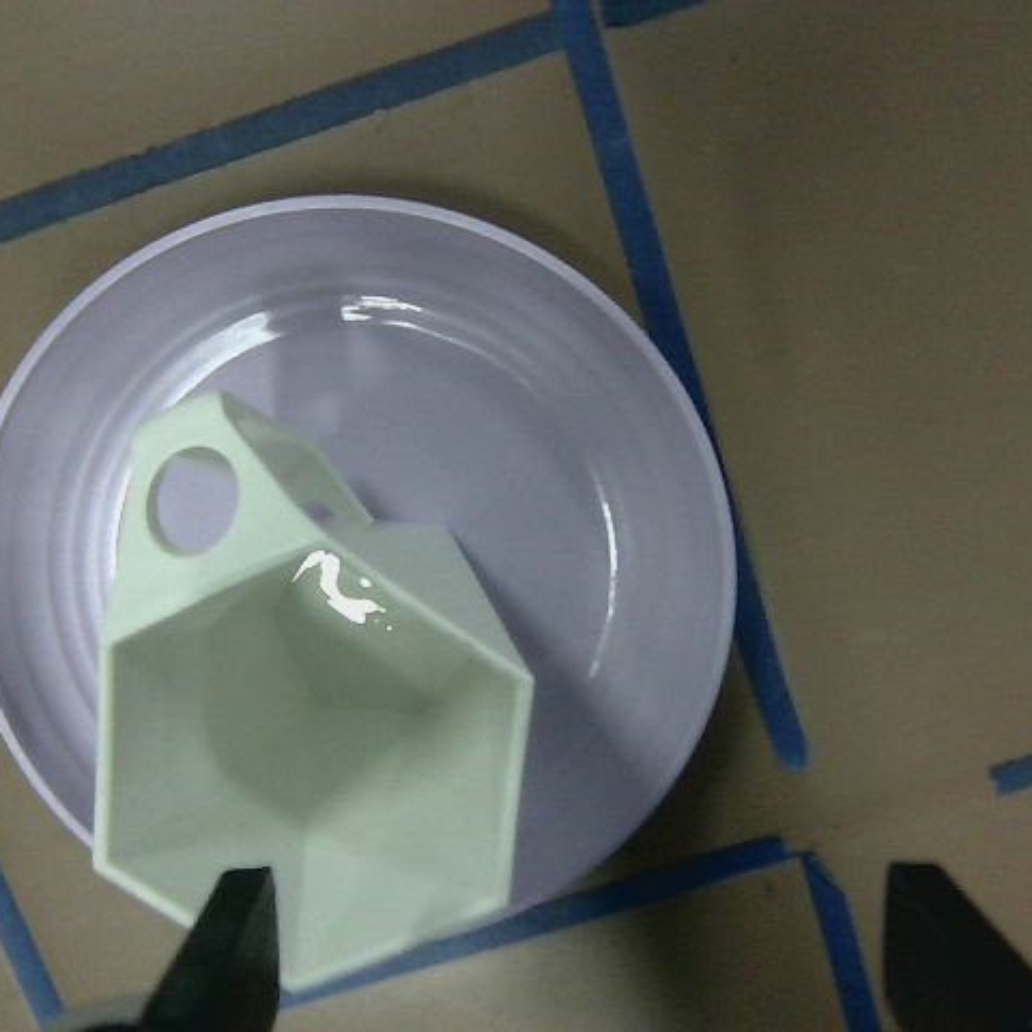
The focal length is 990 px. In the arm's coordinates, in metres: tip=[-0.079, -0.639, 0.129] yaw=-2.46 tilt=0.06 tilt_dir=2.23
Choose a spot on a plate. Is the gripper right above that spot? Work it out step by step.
Plate: pixel (486, 398)
Spot straight below the gripper: (553, 652)
Gap right in the picture ≈ -0.019 m
Gap up in the picture ≈ 0.072 m
Picture right, in the arm's axes = (cos(yaw), sin(yaw)) = (cos(-2.46), sin(-2.46)) = (-0.777, -0.630)
Picture up, in the arm's axes = (-sin(yaw), cos(yaw)) = (0.630, -0.777)
Move = gap right × picture right + gap up × picture up = -0.019 × (-0.777, -0.630) + 0.072 × (0.630, -0.777) = (0.060, -0.044) m
New position = tip + move = (-0.079, -0.639) + (0.060, -0.044) = (-0.019, -0.683) m
Distance to move = √(0.060² + (-0.044)²) = 0.074 m
Lined up (within 0.02 m)? 0.074 ≥ 0.02, so no
